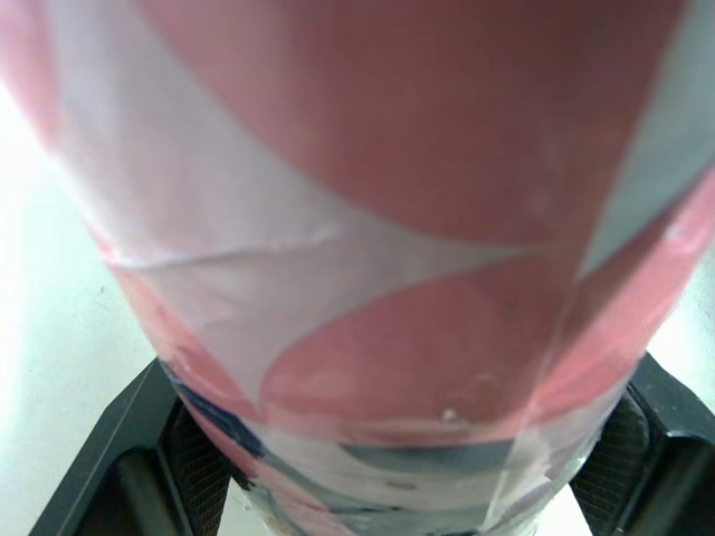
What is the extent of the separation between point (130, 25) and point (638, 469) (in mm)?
82

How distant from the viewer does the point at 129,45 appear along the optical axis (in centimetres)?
3.9

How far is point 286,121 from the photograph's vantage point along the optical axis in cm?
4.0

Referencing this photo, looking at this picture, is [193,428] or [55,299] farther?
[55,299]

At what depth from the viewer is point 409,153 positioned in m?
0.039

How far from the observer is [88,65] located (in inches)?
1.67

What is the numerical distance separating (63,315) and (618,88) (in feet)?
0.517

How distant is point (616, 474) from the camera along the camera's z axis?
6.5 cm

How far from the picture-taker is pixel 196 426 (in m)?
0.066

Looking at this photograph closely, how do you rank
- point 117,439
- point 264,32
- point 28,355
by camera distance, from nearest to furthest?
point 264,32 < point 117,439 < point 28,355

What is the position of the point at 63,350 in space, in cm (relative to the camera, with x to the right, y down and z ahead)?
(-9.2, 2.6, 13.6)

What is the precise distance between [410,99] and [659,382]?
0.058 meters

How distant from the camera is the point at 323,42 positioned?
37 mm

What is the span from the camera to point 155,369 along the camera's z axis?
0.231ft

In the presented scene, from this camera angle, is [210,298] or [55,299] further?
[55,299]

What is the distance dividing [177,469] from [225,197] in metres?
0.043

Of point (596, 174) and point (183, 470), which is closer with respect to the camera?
point (596, 174)

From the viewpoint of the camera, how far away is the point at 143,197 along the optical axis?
0.047m

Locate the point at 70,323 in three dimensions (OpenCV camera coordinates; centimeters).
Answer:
(-9.1, 1.8, 13.8)

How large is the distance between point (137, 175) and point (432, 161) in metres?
0.030

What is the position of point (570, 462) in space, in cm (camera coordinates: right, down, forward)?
(3.0, 2.8, 6.1)

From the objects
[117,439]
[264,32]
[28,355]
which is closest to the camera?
[264,32]
